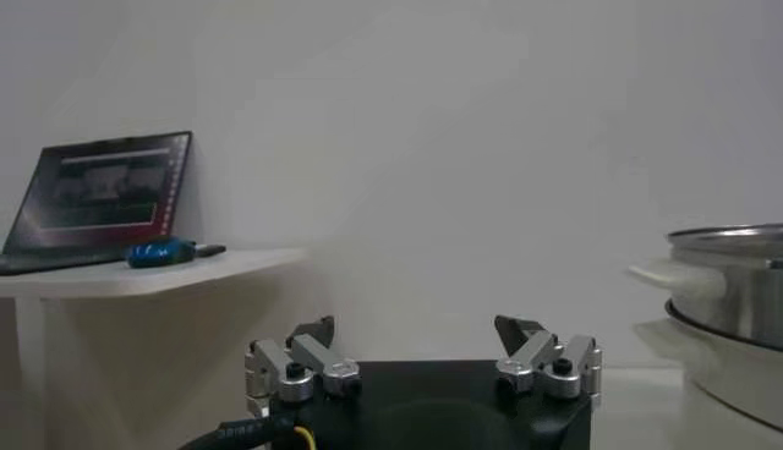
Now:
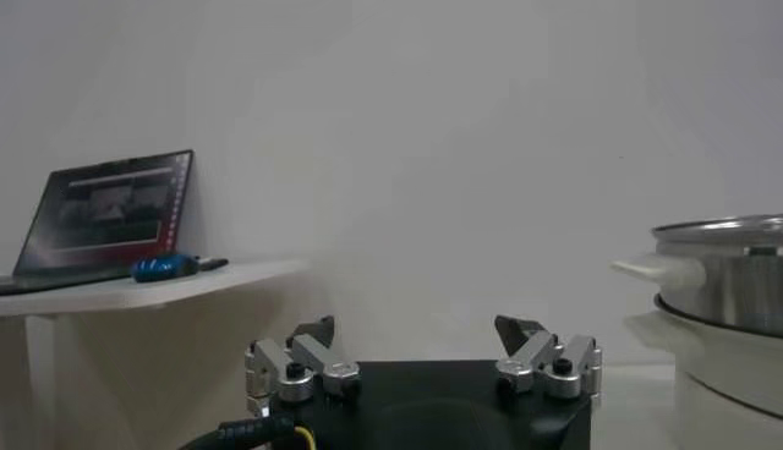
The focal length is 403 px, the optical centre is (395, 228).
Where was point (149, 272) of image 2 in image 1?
[145, 257]
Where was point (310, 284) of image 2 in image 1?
[308, 273]
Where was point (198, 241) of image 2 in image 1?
[195, 224]
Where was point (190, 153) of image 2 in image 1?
[188, 134]
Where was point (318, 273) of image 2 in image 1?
[317, 263]
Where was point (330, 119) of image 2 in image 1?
[335, 105]
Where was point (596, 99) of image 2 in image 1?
[608, 97]
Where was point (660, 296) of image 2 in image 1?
[671, 303]
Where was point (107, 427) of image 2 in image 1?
[97, 409]
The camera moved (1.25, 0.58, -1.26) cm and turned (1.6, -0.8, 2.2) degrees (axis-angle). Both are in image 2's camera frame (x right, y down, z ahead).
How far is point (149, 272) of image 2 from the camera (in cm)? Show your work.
Match in image 1: (145, 257)
Lens distortion: small
With the camera's turn undone = (145, 257) rotated by (-1.6, 0.8, -2.2) degrees = (154, 277)
Disparity in x = 154 - 149 = 5 px, too small to triangulate
Estimated depth ≈ 47.4 cm
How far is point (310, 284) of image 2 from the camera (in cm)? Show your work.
Match in image 1: (308, 273)
Lens distortion: small
With the camera's turn undone = (308, 273) rotated by (-1.6, 0.8, -2.2) degrees = (316, 287)
Disparity in x = 316 - 310 = 6 px, too small to triangulate
Estimated depth ≈ 75.5 cm
